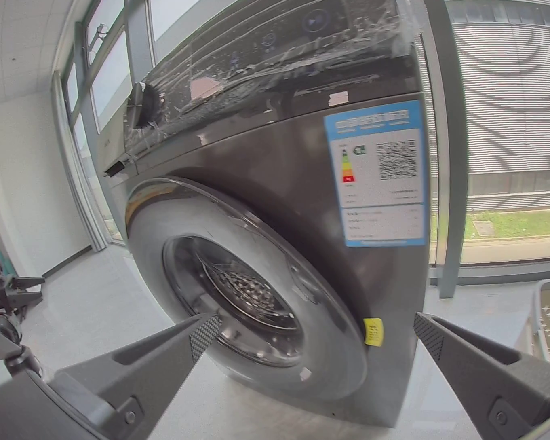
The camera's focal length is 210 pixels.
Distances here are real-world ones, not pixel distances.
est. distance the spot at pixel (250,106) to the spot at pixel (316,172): 8cm.
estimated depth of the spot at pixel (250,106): 16cm.
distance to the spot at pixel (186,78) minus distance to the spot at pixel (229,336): -27cm.
